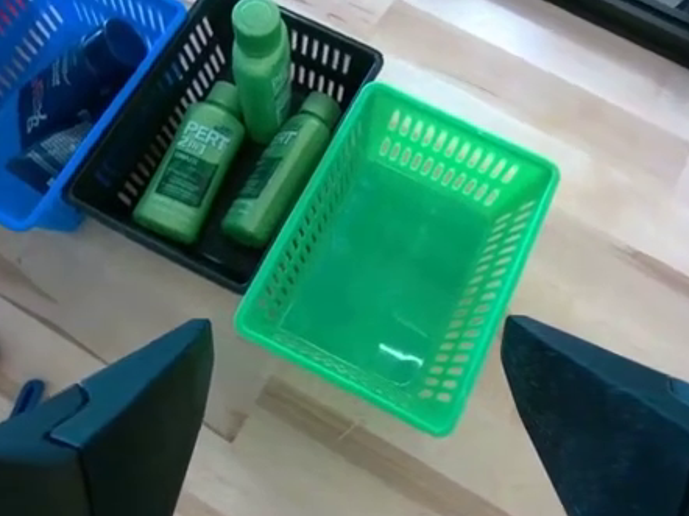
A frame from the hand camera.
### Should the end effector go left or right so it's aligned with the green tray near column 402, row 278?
right

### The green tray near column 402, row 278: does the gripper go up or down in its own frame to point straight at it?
down

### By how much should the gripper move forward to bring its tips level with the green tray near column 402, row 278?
18.6 cm

